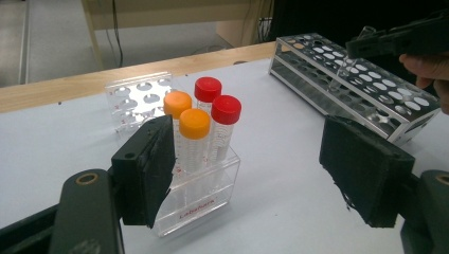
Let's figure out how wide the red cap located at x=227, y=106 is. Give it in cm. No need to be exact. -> Around 2 cm, I'd say.
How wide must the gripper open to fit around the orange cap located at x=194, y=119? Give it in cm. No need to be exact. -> 2 cm wide.
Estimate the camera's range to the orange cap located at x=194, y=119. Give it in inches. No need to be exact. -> Depth: 6 in.
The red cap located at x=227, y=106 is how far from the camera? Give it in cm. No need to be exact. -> 16 cm.
